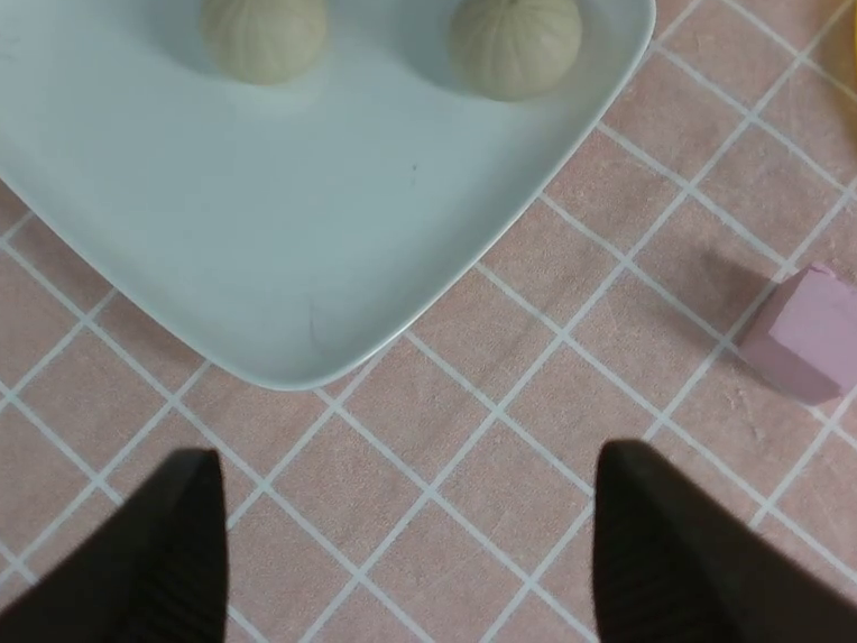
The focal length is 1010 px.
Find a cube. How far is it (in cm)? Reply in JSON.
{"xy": [816, 338], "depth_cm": 36.0}
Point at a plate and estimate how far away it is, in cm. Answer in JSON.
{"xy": [282, 212], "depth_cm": 41.0}
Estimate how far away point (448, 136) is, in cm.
41.9
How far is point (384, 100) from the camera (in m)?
0.423
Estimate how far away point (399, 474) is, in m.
0.383
